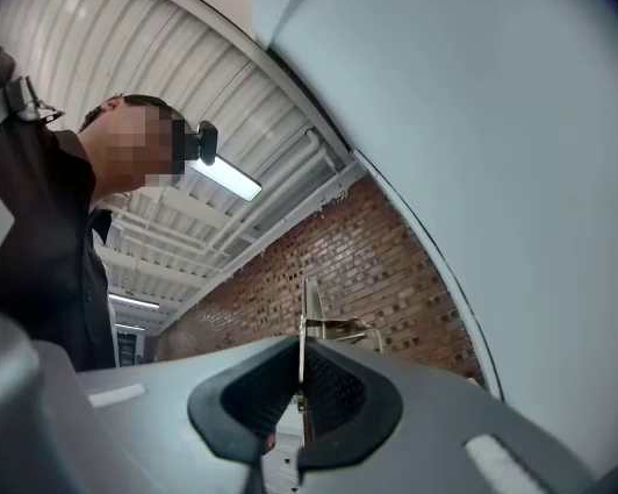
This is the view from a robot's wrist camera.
Prompt: Compute the norm of the vector from the spot at pixel (259, 338) to the spot at pixel (405, 236). Report lengths in m.
Response: About 1.64 metres, straight-line.

Prompt: is the spot at pixel (174, 274) more distant from the lens than the spot at pixel (254, 216)
True or false?
Response: True

Prompt: Please tell me the depth of the spot at pixel (207, 198) as seen from the camera. Report lengths in m.
Response: 1.82 metres from the camera.

Prompt: What's the spatial distance between the spot at pixel (259, 222) and the spot at pixel (174, 274)? Report lengths in m.
Response: Best guess: 1.99 metres.

Prompt: Between the spot at pixel (265, 300) and the spot at pixel (207, 198), how far is it? Report lengths in m.
Response: It's about 1.34 metres.

